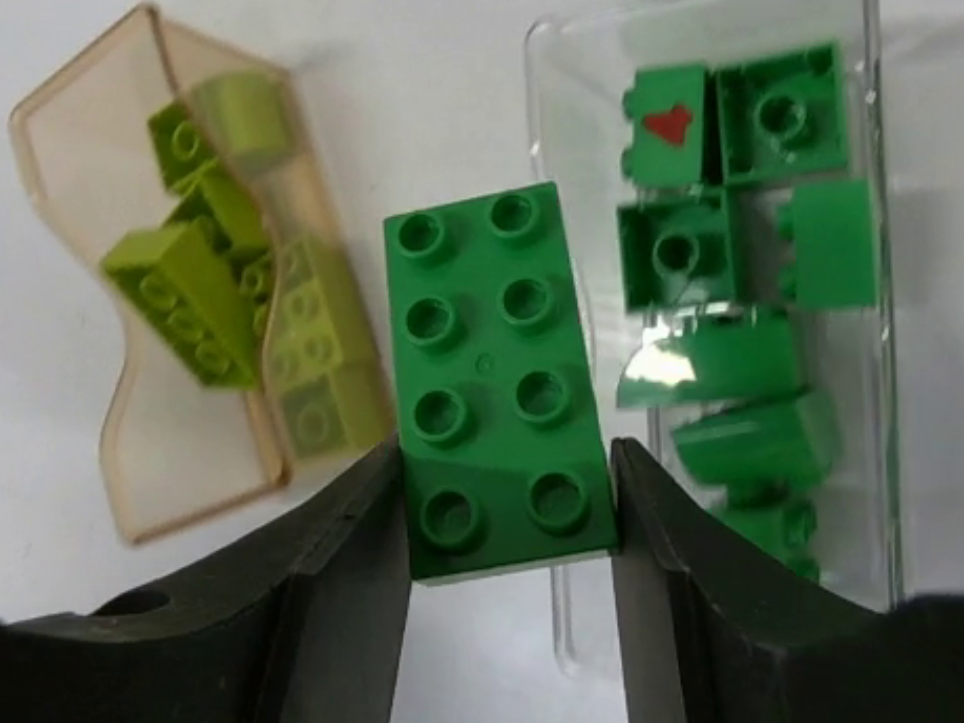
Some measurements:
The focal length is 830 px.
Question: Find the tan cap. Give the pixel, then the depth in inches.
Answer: I can't find the tan cap in this picture.

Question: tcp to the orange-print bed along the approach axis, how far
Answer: No orange-print bed in view, so I can't say.

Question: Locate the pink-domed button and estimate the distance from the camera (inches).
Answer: I can't tell, because I don't see any pink-domed button.

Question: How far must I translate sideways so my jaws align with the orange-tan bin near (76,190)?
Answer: It's 6.6 inches left.

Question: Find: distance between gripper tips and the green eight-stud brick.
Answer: 0.8 inches away.

